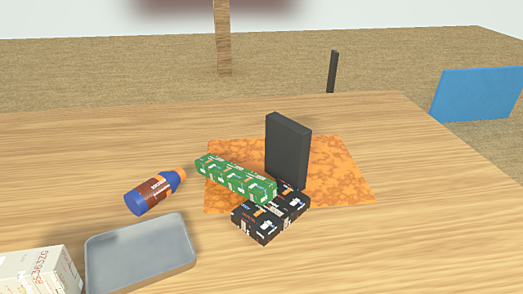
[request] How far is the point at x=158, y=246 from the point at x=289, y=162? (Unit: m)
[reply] 0.272
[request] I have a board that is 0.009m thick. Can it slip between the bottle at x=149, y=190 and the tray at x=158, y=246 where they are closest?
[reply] yes
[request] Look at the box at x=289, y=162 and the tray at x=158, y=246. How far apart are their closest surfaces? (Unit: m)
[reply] 0.204
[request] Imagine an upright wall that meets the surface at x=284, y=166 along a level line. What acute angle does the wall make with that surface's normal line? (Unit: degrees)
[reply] 90
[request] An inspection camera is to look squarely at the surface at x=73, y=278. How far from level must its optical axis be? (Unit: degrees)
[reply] 0
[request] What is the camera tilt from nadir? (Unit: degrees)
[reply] 56
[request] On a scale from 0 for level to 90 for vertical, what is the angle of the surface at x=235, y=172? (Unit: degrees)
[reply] 9
